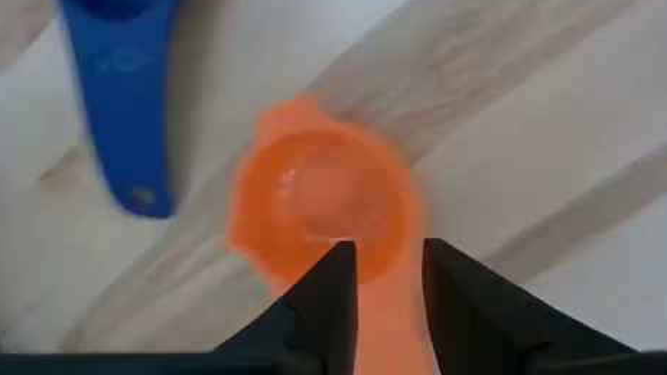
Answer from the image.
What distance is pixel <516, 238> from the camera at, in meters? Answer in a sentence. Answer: Looking through the camera, pixel <516, 238> is about 0.171 m away.
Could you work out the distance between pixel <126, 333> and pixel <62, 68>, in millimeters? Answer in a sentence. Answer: The 3D distance between pixel <126, 333> and pixel <62, 68> comes to 123 mm.
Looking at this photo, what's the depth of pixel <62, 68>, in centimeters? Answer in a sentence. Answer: The range from the camera to pixel <62, 68> is 20.1 cm.
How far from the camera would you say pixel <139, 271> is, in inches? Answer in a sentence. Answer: The camera is separated from pixel <139, 271> by 8.4 in.
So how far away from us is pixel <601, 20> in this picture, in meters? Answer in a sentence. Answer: Looking through the camera, pixel <601, 20> is about 0.150 m away.
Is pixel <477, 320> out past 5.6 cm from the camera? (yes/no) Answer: yes
